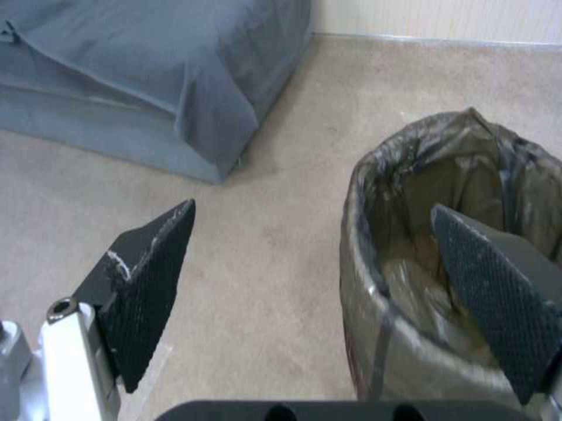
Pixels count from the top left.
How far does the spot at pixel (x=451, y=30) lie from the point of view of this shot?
103.9 cm
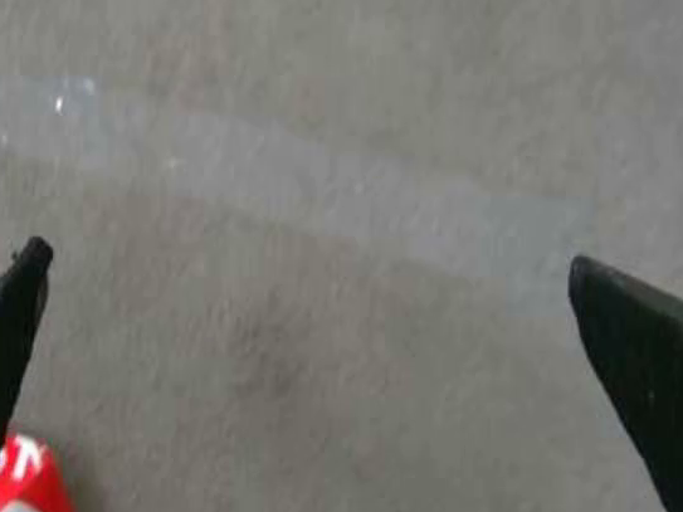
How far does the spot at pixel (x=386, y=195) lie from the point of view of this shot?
32.4 cm
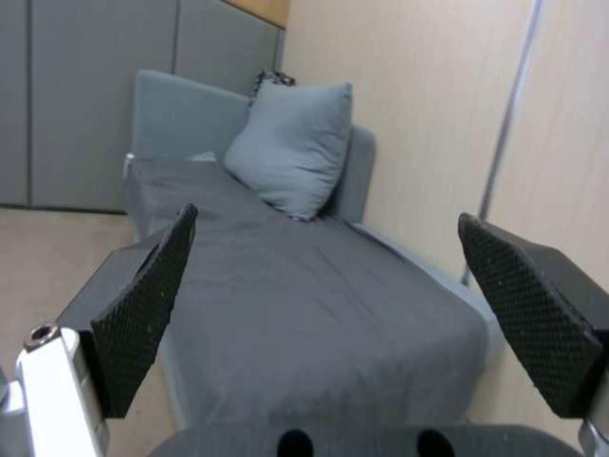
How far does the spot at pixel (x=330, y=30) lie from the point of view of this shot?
146.2 cm
